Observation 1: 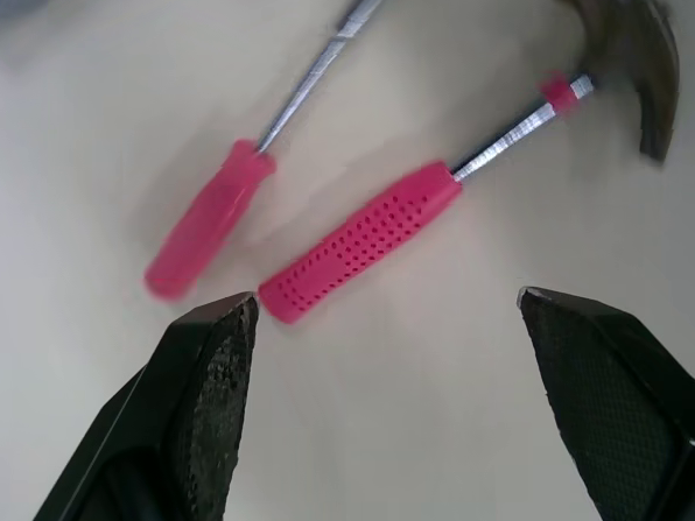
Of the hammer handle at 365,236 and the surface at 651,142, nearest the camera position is the surface at 651,142.
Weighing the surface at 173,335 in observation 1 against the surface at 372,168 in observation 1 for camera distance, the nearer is the surface at 173,335 in observation 1.
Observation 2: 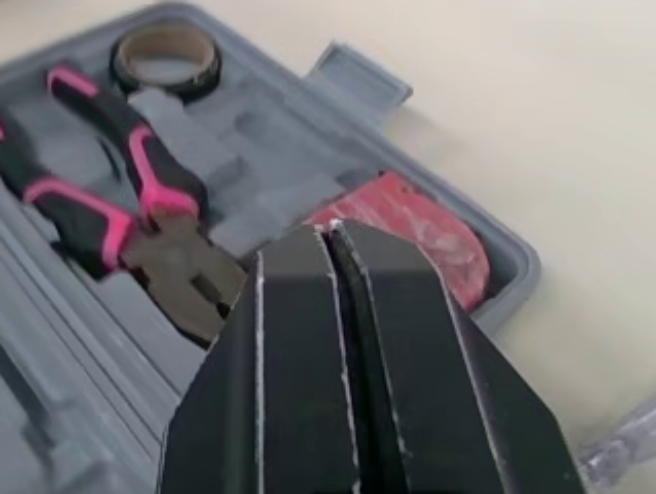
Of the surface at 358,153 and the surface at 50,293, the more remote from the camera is the surface at 358,153.
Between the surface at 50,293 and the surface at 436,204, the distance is 12.5cm.
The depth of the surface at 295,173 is 28.5cm.
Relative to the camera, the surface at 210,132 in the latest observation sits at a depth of 29.2cm.
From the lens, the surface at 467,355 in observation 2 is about 7.0cm away.
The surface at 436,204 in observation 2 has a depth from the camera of 26.6cm.
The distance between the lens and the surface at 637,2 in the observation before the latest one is 13.2cm.
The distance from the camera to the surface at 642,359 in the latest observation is 25.2cm.
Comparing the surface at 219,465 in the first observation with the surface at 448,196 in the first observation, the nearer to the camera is the surface at 219,465 in the first observation.
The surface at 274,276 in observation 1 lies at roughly 20.7cm from the camera.
